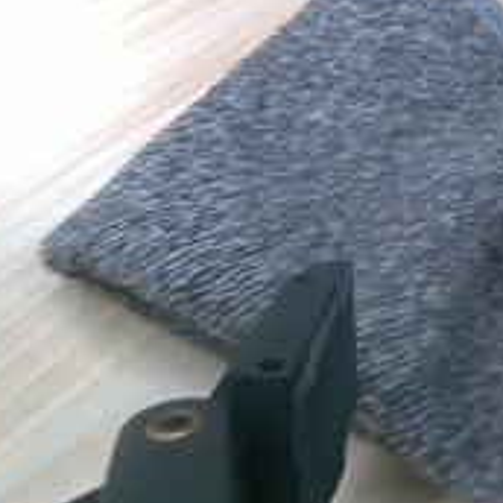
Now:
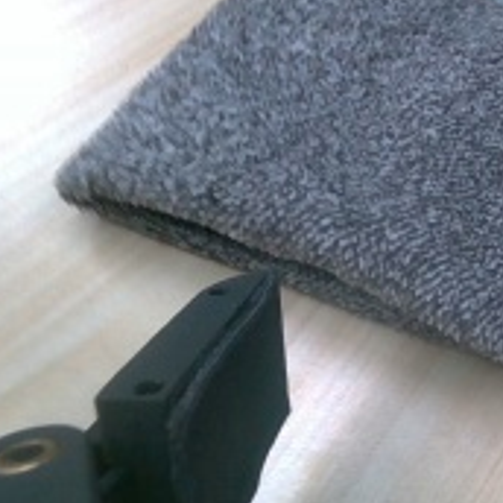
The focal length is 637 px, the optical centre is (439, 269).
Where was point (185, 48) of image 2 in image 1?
[197, 110]
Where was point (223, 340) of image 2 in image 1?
on the gripper
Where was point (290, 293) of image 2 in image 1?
hidden
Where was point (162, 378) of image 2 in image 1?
on the gripper
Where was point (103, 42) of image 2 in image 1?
[104, 93]
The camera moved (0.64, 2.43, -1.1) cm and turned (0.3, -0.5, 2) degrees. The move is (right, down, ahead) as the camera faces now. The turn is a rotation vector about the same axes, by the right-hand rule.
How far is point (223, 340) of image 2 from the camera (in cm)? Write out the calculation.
Match in image 1: it moves with the camera, so can't triangulate
Depth ≈ 8.0 cm
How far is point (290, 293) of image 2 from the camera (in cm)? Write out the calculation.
Match in image 1: hidden, so can't triangulate
Depth ≈ 16.3 cm
